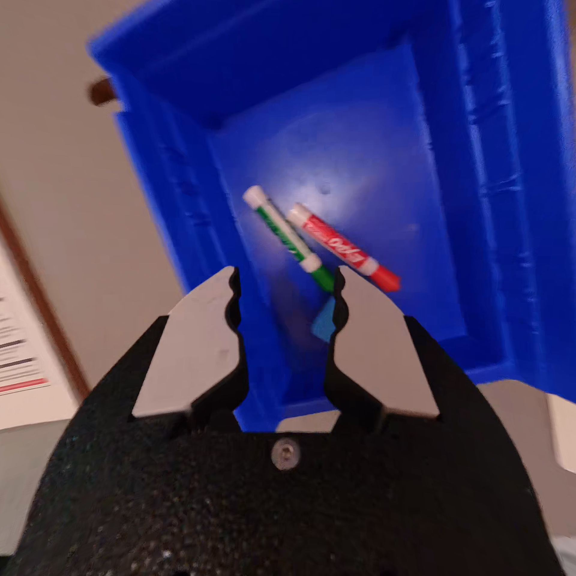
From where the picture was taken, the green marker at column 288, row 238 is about 22.2 centimetres away.
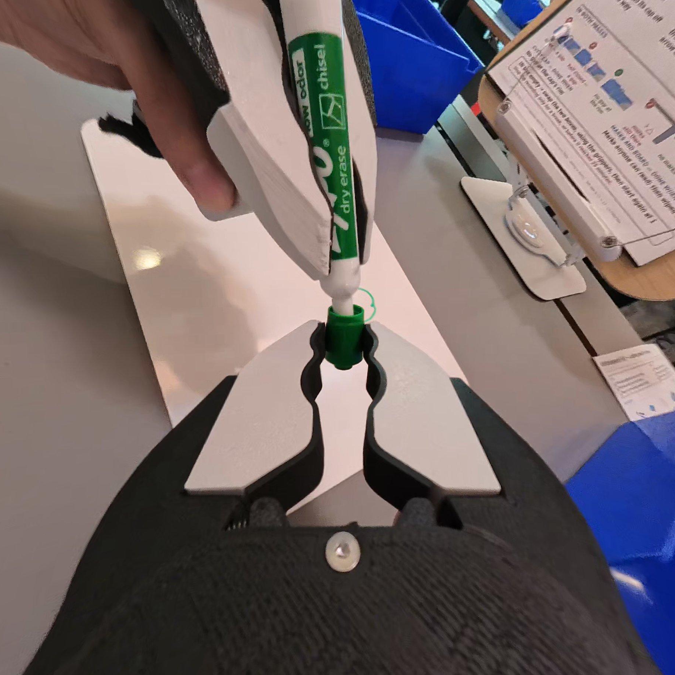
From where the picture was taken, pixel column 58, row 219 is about 19.4 centimetres away.
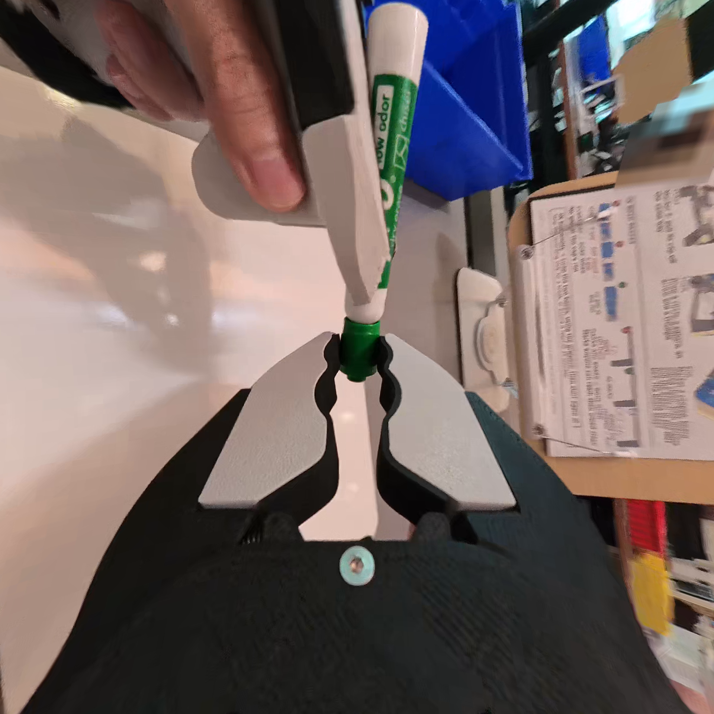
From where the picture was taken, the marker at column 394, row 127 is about 9.7 centimetres away.
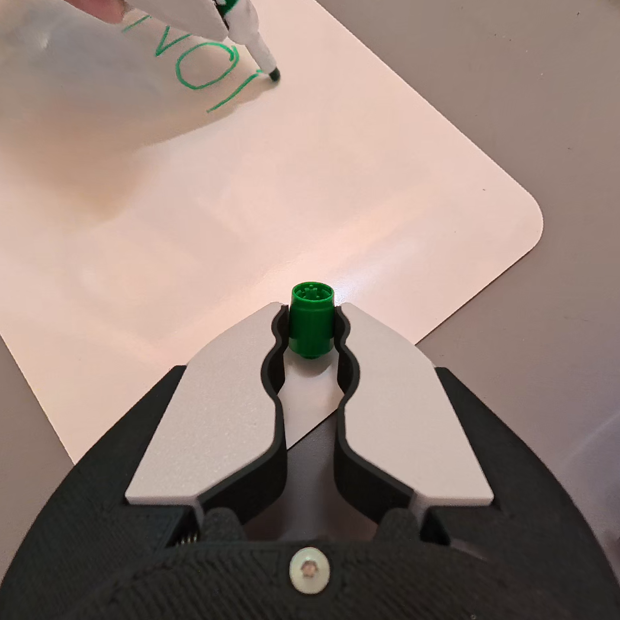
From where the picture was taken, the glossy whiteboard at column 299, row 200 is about 17.1 centimetres away.
